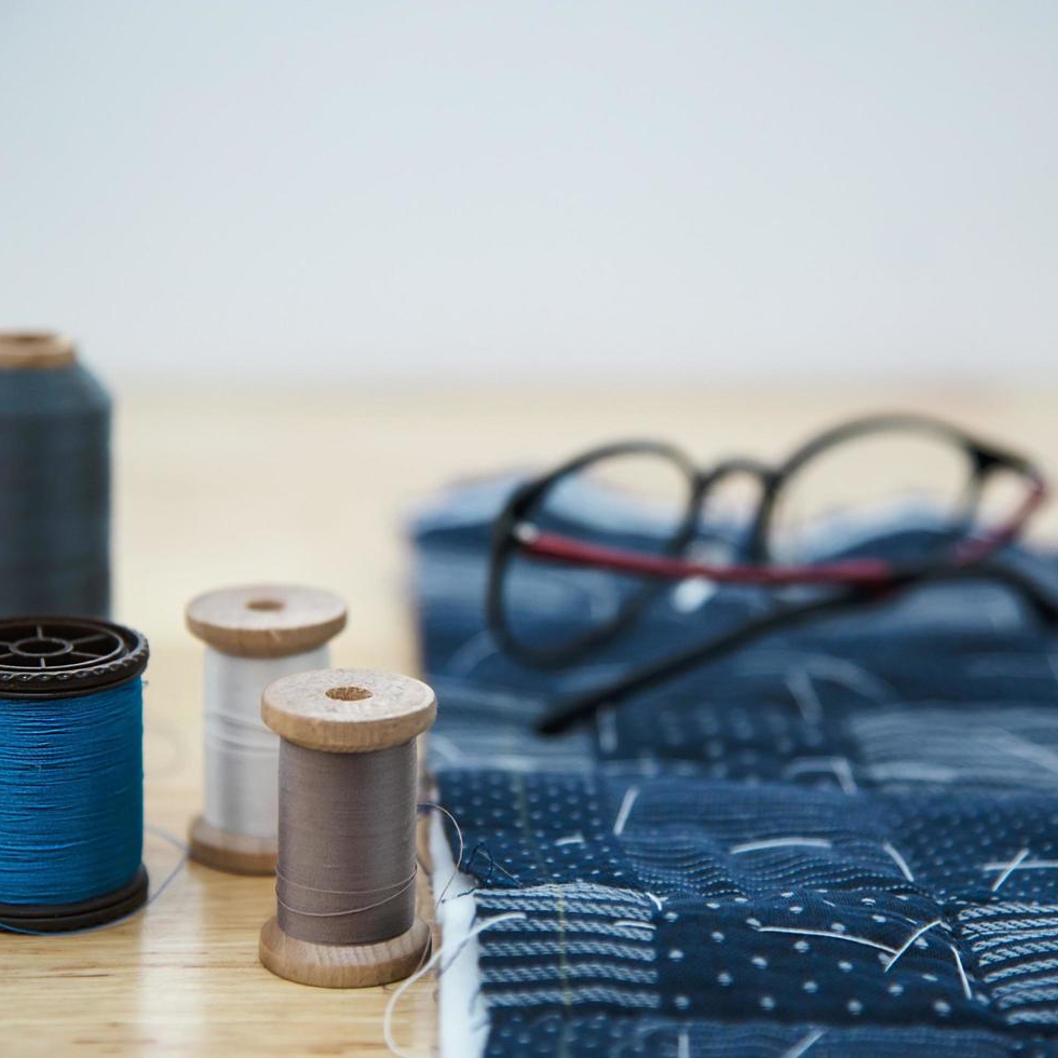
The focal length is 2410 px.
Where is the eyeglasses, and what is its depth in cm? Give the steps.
Pixel: (758, 542)
Edges: (487, 589), (1043, 490)
Size in the image = √((1043 − 487)² + (589 − 490)²) = 565 px
Physical size ≈ 14.2 cm
Distance from the camera = focal length × physical size / size in the image = 2410 × 14.2 / 565 = 60.6 cm
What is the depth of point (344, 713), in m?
0.376
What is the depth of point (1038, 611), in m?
0.575
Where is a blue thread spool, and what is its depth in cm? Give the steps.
Pixel: (41, 773)
Edges: (41, 932), (44, 618)
Size in the image = √((44 − 41)² + (932 − 618)²) = 314 px
Physical size ≈ 5.2 cm
Distance from the camera = focal length × physical size / size in the image = 2410 × 5.2 / 314 = 39.9 cm
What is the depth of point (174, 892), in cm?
41.6
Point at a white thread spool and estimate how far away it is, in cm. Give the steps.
Pixel: (231, 711)
Edges: (226, 870), (270, 585)
Size in the image = √((270 − 226)² + (870 − 585)²) = 288 px
Physical size ≈ 5.1 cm
Distance from the camera = focal length × physical size / size in the image = 2410 × 5.1 / 288 = 42.7 cm
